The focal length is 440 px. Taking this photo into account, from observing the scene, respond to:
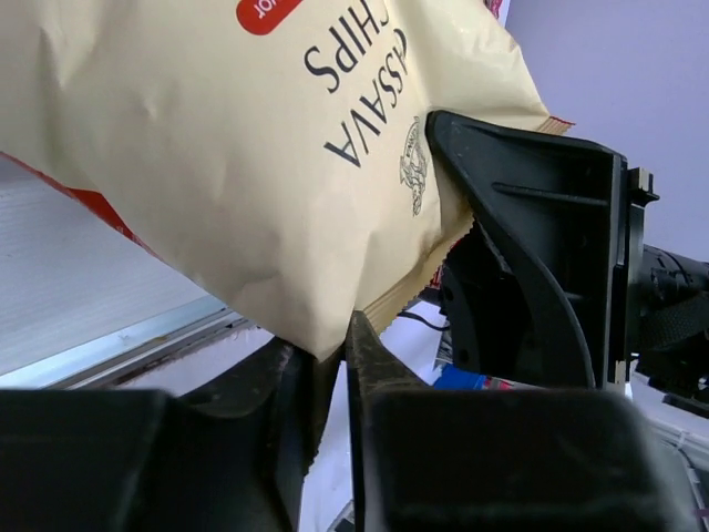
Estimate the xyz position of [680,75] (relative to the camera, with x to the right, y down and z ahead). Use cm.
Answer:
(49.4, -28.7, 63.6)

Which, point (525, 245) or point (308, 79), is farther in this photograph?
point (525, 245)

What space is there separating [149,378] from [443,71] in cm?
27.3

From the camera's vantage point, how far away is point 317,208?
11.7 centimetres

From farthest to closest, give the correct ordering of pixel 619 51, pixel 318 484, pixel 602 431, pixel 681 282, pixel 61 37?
pixel 619 51, pixel 318 484, pixel 681 282, pixel 61 37, pixel 602 431

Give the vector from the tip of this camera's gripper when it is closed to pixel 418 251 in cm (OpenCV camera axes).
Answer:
(3.2, -2.4, 0.9)

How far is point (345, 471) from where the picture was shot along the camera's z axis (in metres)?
0.683

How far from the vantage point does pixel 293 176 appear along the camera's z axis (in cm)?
11.3

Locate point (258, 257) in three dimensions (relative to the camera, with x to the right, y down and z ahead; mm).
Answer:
(-22, -3, 112)

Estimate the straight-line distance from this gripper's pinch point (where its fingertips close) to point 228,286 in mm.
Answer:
43

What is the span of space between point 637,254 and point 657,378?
0.421 ft

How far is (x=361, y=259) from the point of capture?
13.2 centimetres

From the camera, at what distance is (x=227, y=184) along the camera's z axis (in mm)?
108

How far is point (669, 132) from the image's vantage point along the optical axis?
66.1 centimetres

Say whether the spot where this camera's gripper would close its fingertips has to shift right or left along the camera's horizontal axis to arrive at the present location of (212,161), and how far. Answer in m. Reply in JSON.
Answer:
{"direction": "left", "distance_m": 0.028}

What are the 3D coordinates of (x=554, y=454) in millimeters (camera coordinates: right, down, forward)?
(16, 14, 33)

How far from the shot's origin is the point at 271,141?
0.112 meters

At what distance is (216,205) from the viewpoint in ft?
0.357

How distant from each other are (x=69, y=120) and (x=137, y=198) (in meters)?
0.023

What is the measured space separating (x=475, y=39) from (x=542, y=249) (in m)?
0.085

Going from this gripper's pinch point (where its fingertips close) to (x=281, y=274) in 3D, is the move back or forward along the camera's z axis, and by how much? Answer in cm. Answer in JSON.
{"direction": "back", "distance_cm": 3.7}

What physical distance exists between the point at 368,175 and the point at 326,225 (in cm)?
2.5

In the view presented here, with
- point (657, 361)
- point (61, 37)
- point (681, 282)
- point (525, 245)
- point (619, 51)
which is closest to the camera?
point (61, 37)

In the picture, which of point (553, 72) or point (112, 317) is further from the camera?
point (553, 72)

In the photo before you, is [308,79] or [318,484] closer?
[308,79]

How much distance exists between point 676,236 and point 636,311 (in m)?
0.653

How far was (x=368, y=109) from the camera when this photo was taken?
133mm
